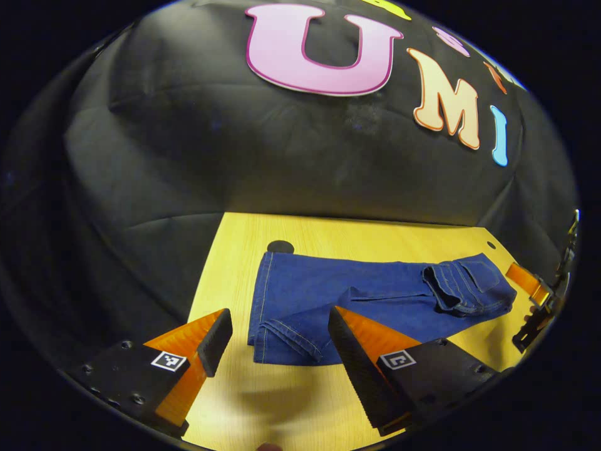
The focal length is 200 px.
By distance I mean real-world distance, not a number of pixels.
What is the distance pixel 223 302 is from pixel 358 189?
39.3 centimetres

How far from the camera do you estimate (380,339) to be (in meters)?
0.09

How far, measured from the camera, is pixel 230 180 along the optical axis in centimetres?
41.1

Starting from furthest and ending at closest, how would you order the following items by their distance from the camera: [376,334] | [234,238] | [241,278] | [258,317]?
[234,238], [241,278], [258,317], [376,334]

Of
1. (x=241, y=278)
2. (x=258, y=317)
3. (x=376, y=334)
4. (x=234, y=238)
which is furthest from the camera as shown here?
(x=234, y=238)

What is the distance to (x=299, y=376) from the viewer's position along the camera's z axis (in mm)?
183

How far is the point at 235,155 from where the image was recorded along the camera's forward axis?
370 millimetres

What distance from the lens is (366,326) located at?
10.7 cm

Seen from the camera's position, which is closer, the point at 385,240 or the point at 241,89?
the point at 241,89

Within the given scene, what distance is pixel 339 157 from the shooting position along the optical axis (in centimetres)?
39.8

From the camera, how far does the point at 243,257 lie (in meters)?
0.37

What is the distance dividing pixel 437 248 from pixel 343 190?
334 mm

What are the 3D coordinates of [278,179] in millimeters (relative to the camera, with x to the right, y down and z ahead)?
(-46, -114, 424)

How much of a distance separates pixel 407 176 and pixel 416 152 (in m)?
0.07

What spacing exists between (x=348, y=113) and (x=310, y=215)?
29.6cm

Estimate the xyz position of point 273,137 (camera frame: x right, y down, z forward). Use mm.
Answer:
(-48, -196, 356)

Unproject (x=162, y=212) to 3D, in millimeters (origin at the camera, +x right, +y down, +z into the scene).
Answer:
(-351, -39, 424)

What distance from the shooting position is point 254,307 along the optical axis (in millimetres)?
268

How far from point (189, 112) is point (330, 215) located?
427 mm

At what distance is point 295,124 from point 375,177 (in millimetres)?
229

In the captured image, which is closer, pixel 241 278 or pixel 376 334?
pixel 376 334

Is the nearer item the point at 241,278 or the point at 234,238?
the point at 241,278

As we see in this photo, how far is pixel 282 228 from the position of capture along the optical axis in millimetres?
466
